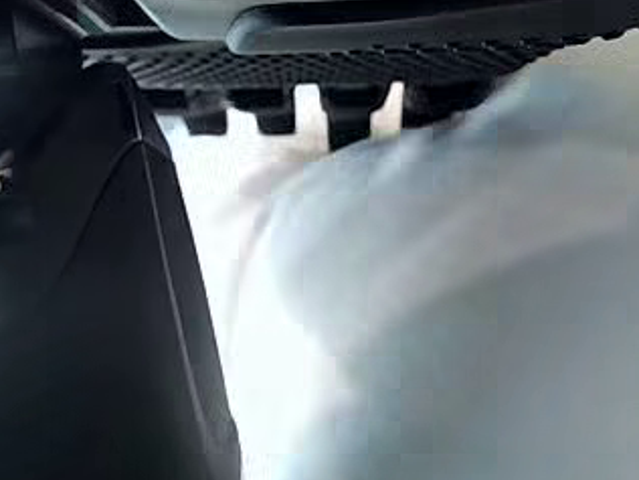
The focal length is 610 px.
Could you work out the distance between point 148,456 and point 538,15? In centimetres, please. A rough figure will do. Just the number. 6
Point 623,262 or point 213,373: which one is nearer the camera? point 213,373
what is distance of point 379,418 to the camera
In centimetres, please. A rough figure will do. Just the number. 12
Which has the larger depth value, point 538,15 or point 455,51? point 455,51
